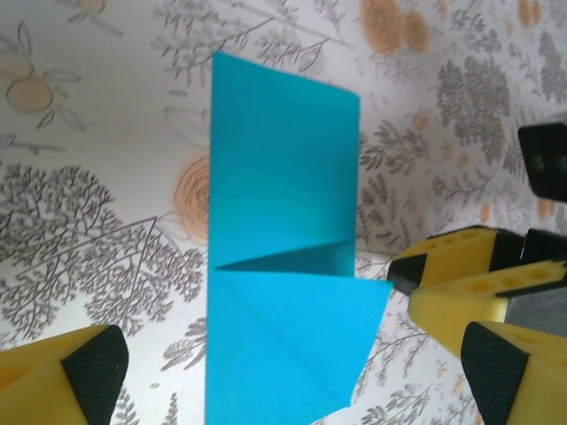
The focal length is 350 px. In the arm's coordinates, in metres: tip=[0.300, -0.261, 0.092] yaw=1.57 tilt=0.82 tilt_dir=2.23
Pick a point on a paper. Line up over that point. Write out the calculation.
Paper: at (283, 169)
Spot straight below the gripper: (183, 294)
Offset right in the image ≈ 0.054 m
Offset up in the image ≈ 0.058 m
Image right, in the arm's axes = (cos(yaw), sin(yaw)) = (cos(1.57), sin(1.57)) = (0.001, 1.000)
Image up, in the arm's axes = (-sin(yaw), cos(yaw)) = (-1.000, 0.001)
Move = offset right · image right + offset up · image up = 0.054 · (0.001, 1.000) + 0.058 · (-1.000, 0.001) = (-0.058, 0.054) m
Goal = tip + move = (0.300, -0.261) + (-0.058, 0.054) = (0.242, -0.207) m
Distance to move = √((-0.058)² + 0.054²) = 0.079 m
Lined up to begin with (within 0.02 m)? 0.079 ≥ 0.02, so no
